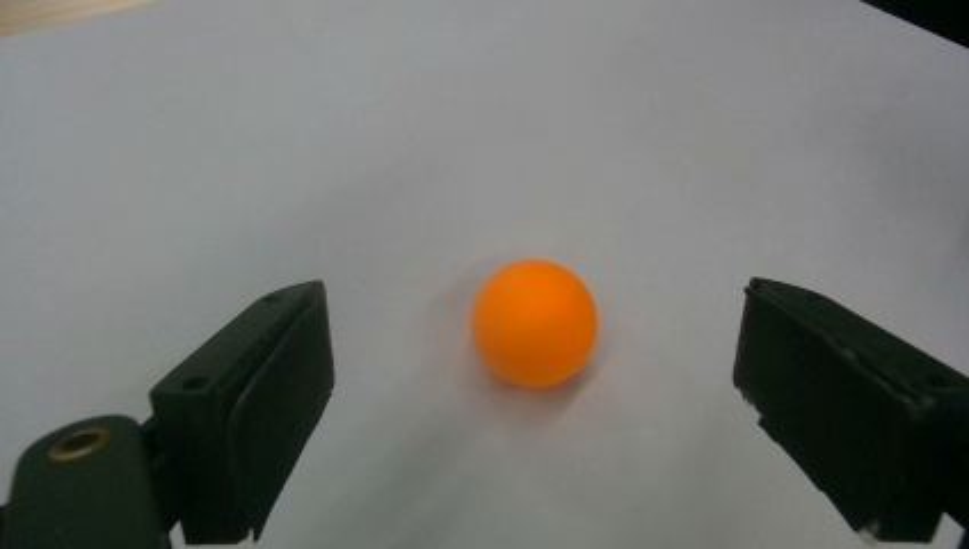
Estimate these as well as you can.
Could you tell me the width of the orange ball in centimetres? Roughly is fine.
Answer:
4
